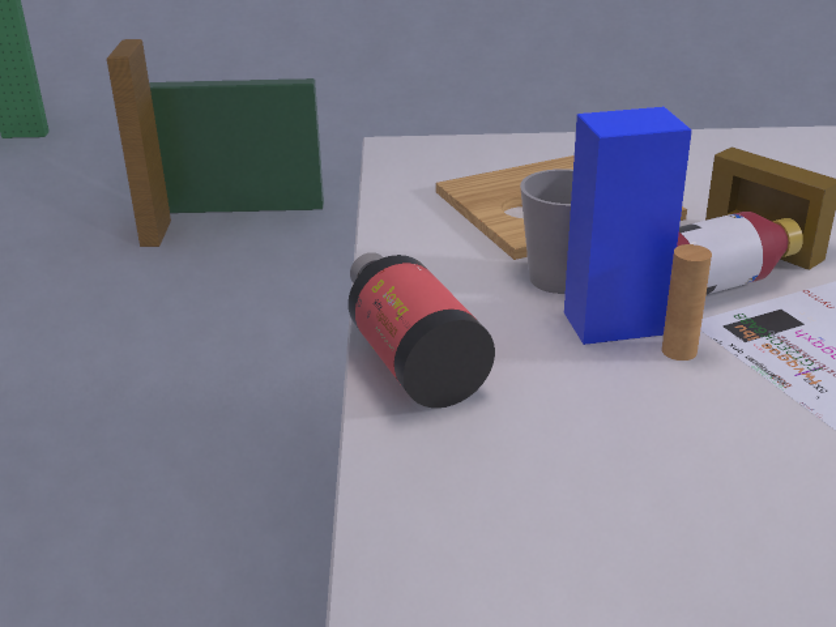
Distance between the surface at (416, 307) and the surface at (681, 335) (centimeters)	19.0 cm
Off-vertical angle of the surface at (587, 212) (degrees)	0 degrees
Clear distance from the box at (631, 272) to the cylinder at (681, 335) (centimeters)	0.9 cm
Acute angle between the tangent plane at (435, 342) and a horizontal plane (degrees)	90 degrees
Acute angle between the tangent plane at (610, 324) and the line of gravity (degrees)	0 degrees
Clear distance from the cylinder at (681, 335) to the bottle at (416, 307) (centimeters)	13.2 cm
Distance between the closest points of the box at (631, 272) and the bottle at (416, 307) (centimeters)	8.6 cm
